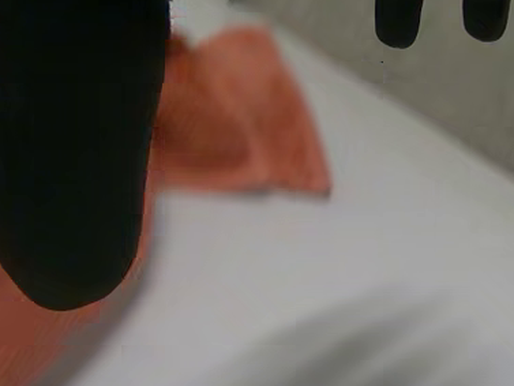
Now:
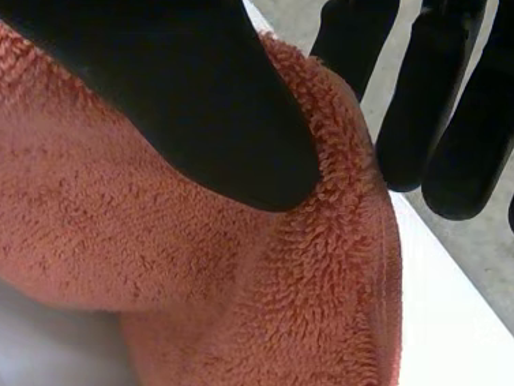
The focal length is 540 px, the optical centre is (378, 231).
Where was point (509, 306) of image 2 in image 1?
out of view
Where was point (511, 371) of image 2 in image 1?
out of view
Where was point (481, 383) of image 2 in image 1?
out of view
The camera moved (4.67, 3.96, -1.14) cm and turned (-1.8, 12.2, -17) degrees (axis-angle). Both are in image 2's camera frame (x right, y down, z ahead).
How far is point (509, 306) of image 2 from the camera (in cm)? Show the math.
In image 1: out of view, so can't triangulate
Depth by eye ~ 65.6 cm
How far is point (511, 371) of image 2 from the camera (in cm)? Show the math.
In image 1: out of view, so can't triangulate
Depth by eye ~ 57.0 cm
